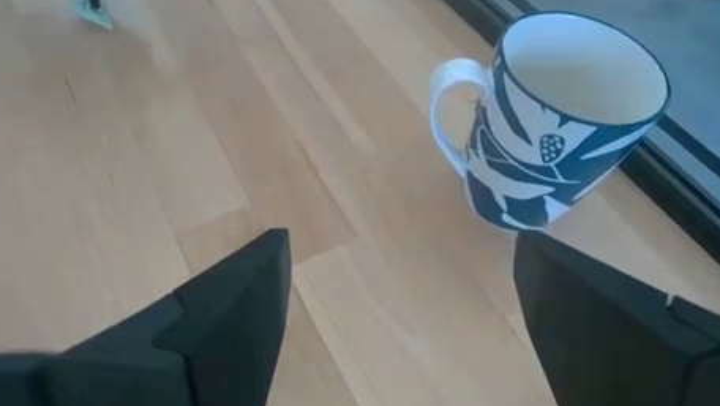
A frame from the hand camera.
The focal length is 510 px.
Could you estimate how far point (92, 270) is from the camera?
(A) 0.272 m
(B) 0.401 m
A
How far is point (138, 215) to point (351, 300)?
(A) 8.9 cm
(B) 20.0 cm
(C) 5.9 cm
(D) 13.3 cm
D
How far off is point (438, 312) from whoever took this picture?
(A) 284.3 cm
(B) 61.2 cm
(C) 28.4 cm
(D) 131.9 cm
C
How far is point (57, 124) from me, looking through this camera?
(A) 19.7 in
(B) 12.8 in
B
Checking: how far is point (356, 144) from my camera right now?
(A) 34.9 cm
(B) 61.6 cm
A
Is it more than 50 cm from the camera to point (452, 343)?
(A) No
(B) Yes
A
